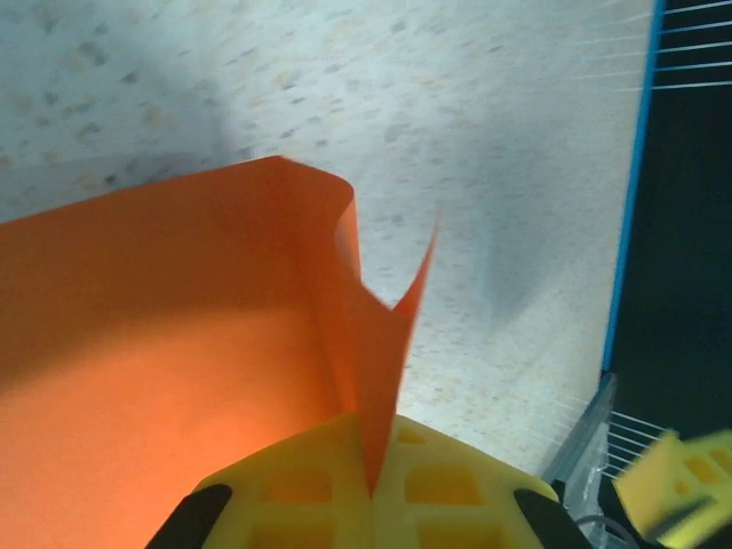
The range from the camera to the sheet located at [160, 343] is 109 millimeters.
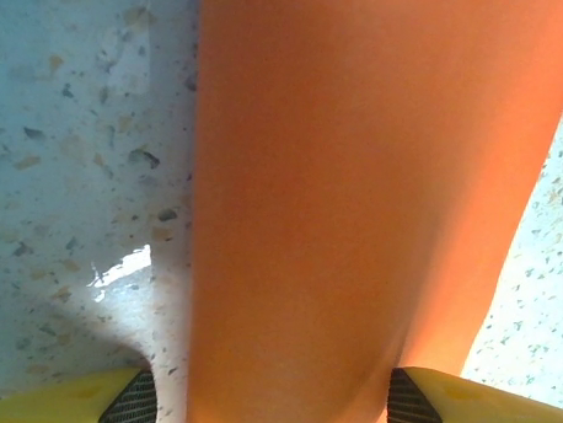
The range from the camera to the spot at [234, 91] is 68 millimeters.
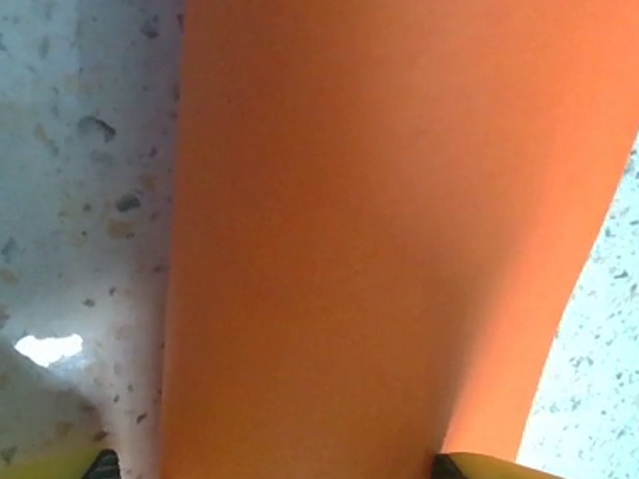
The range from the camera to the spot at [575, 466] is 195 millimeters.
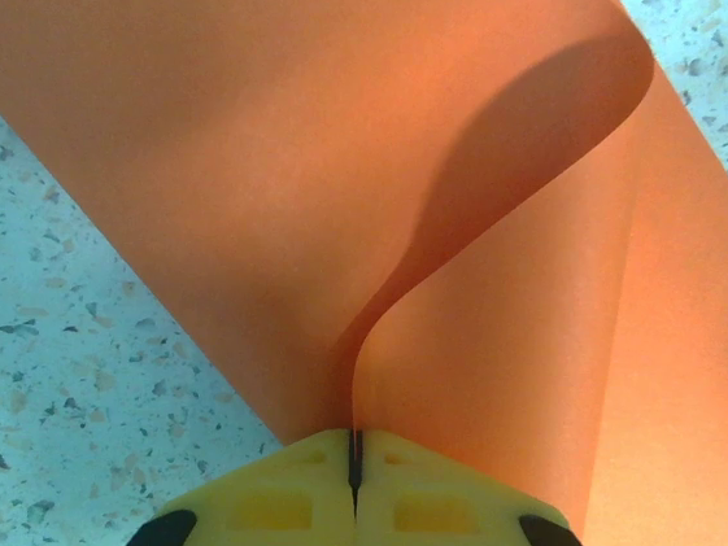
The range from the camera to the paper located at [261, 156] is 86 millimeters.
